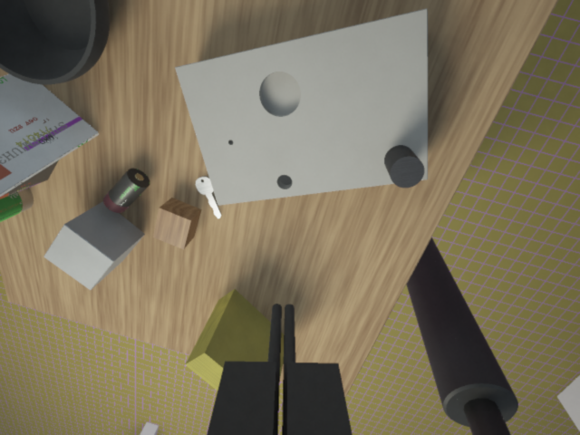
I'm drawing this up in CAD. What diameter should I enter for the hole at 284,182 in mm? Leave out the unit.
14
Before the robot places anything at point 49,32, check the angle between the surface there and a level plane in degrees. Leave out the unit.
1
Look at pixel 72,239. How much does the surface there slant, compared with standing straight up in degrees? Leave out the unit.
90
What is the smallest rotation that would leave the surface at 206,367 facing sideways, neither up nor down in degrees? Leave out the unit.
90
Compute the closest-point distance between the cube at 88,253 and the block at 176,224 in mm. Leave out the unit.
33
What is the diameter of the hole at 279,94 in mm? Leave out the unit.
34
